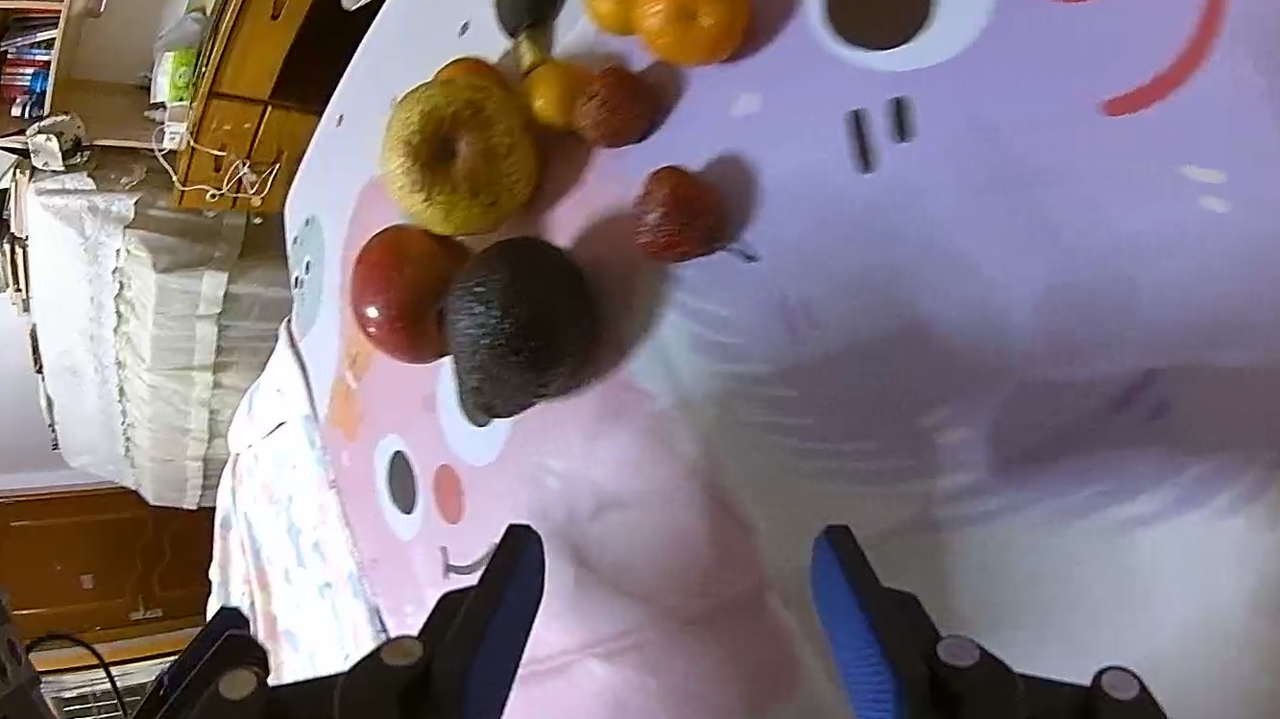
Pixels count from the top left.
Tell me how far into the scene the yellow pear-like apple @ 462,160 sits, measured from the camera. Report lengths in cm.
Somewhere near 21.0 cm.
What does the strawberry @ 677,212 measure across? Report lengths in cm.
Around 3.1 cm, I'd say.
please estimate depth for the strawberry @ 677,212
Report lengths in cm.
The strawberry @ 677,212 sits about 18.1 cm away.
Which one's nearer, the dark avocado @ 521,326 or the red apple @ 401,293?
The dark avocado is nearer the lens.
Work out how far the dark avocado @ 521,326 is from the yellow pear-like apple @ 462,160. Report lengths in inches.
About 3.0 in, straight-line.
